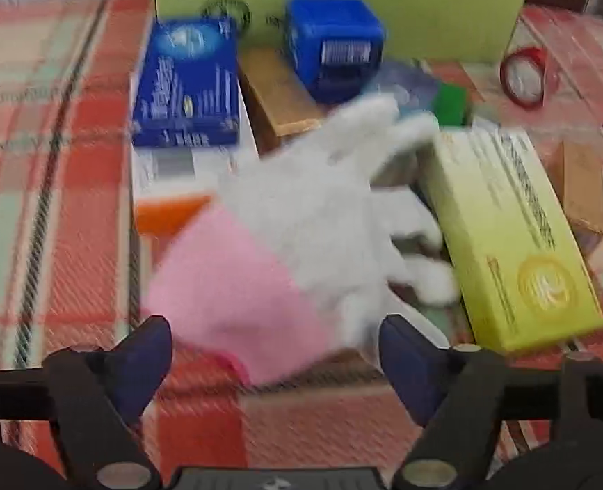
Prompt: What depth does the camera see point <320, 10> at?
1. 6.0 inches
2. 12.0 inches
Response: 2

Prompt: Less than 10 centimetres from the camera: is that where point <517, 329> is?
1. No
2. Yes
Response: 1

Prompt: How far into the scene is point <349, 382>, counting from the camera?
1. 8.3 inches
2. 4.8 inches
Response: 1

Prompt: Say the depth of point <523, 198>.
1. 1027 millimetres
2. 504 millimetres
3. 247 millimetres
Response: 3

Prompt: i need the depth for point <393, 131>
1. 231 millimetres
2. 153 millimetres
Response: 1

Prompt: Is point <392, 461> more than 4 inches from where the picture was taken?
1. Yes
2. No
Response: 1

